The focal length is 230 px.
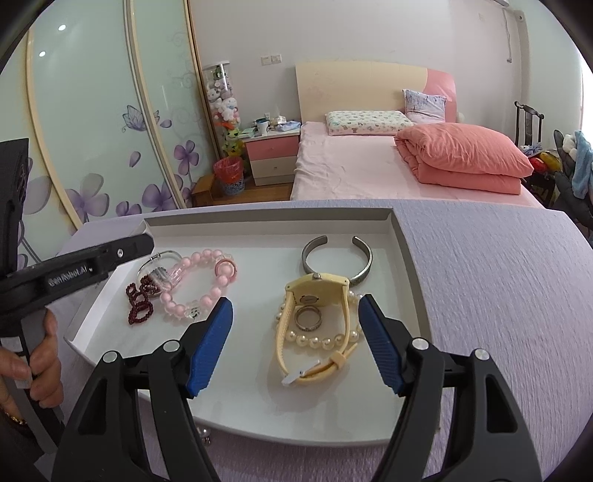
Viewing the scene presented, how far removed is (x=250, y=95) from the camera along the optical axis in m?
1.756

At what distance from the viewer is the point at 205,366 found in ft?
0.238

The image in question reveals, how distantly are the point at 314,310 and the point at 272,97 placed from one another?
2.087 meters

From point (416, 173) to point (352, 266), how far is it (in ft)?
3.187

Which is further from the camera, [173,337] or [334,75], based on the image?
[334,75]

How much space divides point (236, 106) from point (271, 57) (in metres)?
0.563

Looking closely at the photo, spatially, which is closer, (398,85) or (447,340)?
(447,340)

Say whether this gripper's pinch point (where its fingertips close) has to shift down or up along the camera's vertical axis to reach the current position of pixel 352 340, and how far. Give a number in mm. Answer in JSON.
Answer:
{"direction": "down", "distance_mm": 36}

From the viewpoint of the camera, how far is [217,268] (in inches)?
8.54

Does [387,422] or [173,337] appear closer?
[387,422]

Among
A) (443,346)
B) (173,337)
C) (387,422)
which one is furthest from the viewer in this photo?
(173,337)

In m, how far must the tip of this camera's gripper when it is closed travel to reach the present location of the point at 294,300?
0.043

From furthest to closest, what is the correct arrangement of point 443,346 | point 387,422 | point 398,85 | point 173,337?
point 398,85 > point 173,337 > point 443,346 > point 387,422

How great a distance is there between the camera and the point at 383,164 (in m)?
1.083

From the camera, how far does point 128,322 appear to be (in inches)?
7.12

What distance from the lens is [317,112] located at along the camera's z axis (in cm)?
175.3

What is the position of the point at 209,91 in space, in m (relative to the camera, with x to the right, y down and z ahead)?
(-0.752, -1.288, 1.566)

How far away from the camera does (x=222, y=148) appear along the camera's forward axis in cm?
190.7

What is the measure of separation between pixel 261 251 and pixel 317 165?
996mm

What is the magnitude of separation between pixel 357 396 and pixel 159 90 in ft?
6.091

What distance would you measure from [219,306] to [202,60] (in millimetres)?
2367

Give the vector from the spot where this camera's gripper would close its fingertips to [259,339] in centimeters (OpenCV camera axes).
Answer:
(-3.0, 4.2, 3.8)

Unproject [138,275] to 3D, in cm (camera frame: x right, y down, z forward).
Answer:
(-19.8, 4.4, 23.5)

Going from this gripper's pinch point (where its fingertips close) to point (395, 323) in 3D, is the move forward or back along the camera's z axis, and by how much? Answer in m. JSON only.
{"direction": "back", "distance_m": 0.043}

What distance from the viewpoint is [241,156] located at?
1945 millimetres

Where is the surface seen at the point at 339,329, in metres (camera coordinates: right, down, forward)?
(0.033, 0.068, 0.162)

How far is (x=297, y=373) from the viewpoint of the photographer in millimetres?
121
